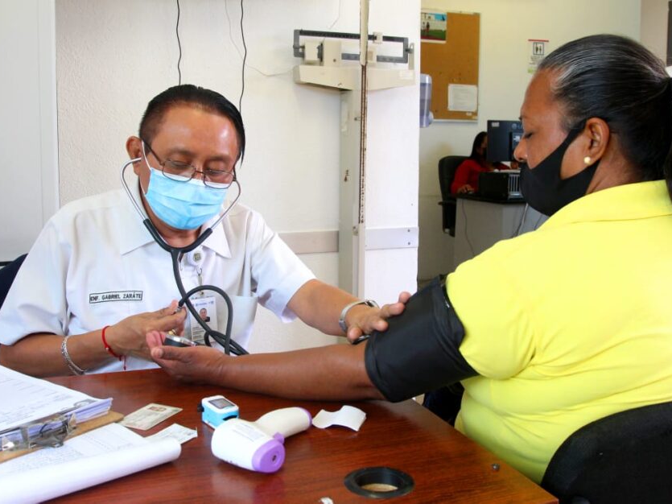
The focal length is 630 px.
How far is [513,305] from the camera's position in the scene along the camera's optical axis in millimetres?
766

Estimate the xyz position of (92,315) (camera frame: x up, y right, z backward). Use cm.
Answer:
(-14, -53, -137)

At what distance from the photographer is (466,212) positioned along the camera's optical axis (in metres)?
4.67

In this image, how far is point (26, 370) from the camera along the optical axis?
132cm

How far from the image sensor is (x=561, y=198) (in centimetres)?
99

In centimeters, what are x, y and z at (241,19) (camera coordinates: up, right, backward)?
(87, -35, -234)

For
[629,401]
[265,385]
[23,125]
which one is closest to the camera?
[629,401]

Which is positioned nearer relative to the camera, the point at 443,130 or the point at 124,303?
the point at 124,303

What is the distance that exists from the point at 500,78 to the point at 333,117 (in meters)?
3.64

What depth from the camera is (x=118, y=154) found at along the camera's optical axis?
2.27 m

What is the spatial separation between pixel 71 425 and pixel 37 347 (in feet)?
1.70

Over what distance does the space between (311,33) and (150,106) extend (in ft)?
3.83

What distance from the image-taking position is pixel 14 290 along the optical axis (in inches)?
52.1

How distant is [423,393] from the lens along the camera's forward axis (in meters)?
0.90

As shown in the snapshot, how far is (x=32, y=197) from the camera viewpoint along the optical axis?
1755 mm

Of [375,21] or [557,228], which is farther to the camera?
[375,21]

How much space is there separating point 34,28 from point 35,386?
1.14 metres

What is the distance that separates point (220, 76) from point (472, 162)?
3.17 m

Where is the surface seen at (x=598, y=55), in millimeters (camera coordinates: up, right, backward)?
(285, 381, -898)

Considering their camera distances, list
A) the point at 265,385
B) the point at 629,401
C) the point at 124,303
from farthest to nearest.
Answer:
the point at 124,303, the point at 265,385, the point at 629,401

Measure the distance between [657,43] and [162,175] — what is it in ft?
18.7

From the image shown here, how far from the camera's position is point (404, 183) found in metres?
2.61
